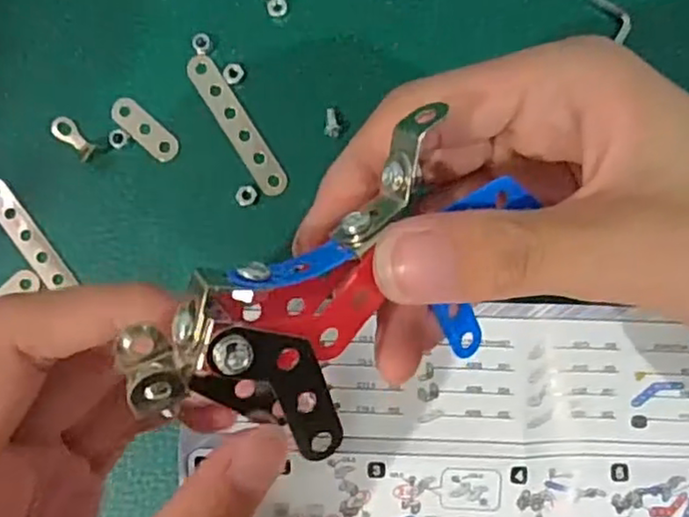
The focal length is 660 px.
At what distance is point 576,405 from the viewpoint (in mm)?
222

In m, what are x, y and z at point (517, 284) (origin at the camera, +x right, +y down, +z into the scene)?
(0.034, 0.005, 0.127)

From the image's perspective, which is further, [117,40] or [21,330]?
[117,40]

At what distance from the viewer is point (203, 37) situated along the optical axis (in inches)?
9.57

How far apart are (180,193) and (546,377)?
14.5 centimetres

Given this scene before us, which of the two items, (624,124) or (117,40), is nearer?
(624,124)

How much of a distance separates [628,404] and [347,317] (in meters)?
0.14

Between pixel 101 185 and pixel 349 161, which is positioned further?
pixel 101 185

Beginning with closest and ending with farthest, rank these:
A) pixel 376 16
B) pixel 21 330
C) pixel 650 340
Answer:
1. pixel 21 330
2. pixel 650 340
3. pixel 376 16

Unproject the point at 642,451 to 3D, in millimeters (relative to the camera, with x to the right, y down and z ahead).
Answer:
(103, 66, 221)

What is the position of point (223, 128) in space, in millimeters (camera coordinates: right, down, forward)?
(-44, -47, 243)

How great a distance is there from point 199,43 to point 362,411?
144 mm

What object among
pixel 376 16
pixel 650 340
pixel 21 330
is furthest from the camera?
pixel 376 16

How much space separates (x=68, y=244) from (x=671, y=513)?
0.759 ft

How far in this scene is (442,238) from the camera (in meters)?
0.12

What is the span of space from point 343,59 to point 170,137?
0.07 m

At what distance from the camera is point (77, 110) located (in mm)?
249

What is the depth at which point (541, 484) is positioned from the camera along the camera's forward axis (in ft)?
0.73

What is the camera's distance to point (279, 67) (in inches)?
9.62

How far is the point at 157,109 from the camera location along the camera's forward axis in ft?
0.81

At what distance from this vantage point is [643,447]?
221 mm

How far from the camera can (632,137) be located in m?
0.14

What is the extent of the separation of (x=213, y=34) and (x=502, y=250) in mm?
164
